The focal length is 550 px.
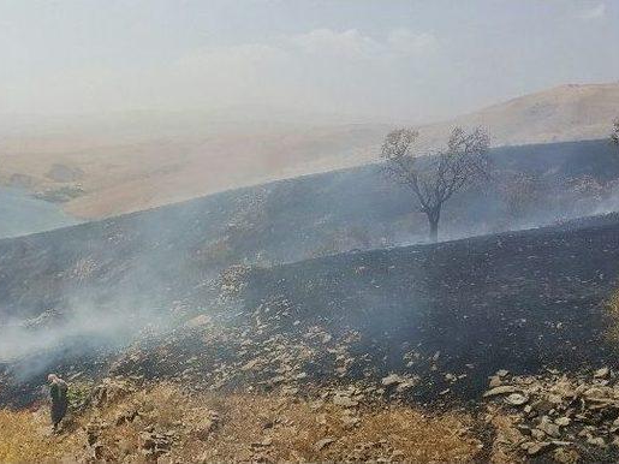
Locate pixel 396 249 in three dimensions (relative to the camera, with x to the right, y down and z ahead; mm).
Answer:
(3891, 784, 24527)

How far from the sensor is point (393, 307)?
18706 millimetres

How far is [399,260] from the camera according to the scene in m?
22.9

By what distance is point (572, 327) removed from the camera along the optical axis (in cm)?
1451

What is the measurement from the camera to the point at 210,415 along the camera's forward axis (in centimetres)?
1485

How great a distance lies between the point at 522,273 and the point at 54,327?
22.2m

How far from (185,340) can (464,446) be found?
1193 centimetres

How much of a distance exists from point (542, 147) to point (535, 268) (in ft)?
88.6

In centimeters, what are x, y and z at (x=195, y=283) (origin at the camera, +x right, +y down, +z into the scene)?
(-592, 266, 2884)

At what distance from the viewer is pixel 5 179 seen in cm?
7666

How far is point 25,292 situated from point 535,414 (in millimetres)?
32034

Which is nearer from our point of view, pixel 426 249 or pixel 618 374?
pixel 618 374

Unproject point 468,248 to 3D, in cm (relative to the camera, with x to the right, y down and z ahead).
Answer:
(669, 69, 2291)

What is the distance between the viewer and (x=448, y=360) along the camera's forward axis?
14.6 metres

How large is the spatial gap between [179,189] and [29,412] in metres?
51.4

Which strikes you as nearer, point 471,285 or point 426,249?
point 471,285

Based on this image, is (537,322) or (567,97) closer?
(537,322)

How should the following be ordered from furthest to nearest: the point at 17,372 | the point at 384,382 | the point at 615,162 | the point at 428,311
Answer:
the point at 615,162
the point at 17,372
the point at 428,311
the point at 384,382

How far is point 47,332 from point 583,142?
39258 millimetres

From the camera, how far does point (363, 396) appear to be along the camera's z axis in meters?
14.1

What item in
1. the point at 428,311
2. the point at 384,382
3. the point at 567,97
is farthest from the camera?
the point at 567,97

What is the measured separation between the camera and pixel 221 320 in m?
21.4

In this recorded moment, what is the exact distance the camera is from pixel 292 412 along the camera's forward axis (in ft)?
46.1
